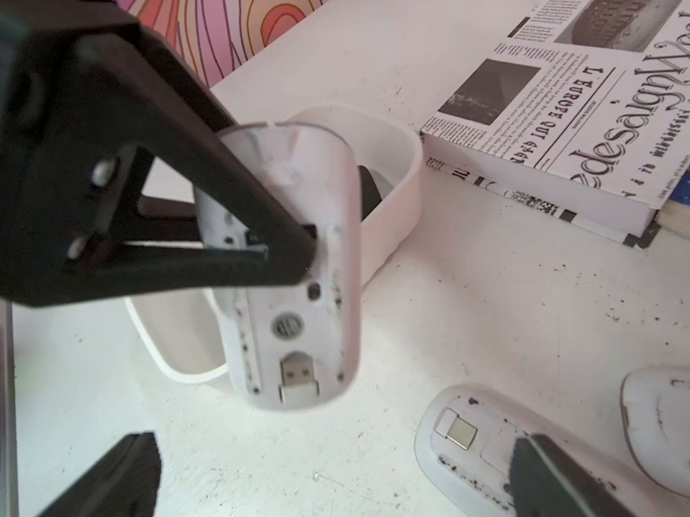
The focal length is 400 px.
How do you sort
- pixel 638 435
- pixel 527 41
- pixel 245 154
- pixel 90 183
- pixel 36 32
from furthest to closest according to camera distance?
pixel 527 41
pixel 638 435
pixel 245 154
pixel 90 183
pixel 36 32

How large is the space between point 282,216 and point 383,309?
7.80 inches

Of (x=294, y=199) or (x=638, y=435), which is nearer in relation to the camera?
(x=294, y=199)

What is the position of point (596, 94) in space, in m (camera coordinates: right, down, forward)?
(0.196, -0.120, 0.303)

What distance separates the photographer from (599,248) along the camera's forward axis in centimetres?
27.9

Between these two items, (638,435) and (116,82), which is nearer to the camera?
(116,82)

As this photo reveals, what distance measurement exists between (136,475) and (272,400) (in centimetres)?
7.2

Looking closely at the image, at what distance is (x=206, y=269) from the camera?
0.122 metres

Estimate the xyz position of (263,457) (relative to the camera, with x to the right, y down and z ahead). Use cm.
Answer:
(-5.6, 12.5, 27.7)

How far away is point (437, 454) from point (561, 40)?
0.347 meters

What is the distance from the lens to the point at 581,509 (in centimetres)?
7.8

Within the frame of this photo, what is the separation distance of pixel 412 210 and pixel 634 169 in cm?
14.8

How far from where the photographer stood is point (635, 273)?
0.263 m

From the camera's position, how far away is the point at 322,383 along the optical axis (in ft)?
0.514

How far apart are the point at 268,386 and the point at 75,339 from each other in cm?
34.7

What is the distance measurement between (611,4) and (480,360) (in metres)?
0.334

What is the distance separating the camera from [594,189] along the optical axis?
25.9 cm

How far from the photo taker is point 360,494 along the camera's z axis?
9.69 inches

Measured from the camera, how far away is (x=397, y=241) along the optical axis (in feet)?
1.039

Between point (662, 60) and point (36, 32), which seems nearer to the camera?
point (36, 32)

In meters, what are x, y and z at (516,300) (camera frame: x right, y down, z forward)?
(0.118, 0.027, 0.278)

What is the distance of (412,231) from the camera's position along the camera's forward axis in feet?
1.112

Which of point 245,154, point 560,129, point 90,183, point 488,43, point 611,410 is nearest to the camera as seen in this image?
point 90,183
